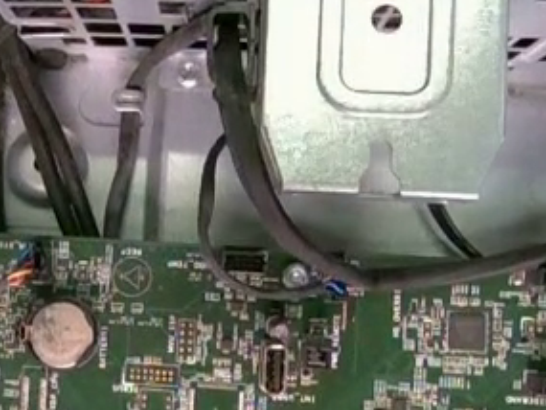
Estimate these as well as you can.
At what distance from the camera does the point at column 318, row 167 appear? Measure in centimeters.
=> About 15.6 cm.
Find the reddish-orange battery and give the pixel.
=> I can't spot any reddish-orange battery.
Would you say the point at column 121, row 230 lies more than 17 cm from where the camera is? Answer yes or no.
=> Yes.
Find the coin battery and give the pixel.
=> column 58, row 330
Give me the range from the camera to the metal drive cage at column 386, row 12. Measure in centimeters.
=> The depth is 16.0 cm.
